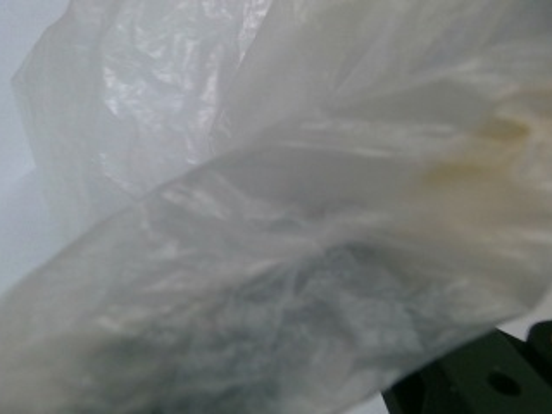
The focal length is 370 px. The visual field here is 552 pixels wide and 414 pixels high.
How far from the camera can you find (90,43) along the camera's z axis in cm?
14.2

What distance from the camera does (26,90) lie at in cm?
13.6

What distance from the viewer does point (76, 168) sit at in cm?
12.6

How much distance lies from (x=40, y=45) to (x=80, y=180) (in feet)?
0.209

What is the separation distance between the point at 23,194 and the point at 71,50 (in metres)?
0.057

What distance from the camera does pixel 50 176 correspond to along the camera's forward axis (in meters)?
0.125

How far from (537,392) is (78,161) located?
13.4 centimetres

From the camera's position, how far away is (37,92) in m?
0.134

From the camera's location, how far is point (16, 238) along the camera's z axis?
0.419ft

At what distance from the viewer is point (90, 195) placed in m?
0.123

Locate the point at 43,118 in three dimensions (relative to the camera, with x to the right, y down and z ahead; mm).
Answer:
(-82, -31, 131)

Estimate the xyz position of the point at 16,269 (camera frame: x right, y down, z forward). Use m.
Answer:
(-0.086, 0.021, 0.123)

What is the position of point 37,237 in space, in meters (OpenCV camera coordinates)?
(-0.083, 0.011, 0.129)

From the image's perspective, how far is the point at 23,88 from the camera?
13.8 cm

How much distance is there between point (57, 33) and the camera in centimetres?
14.5
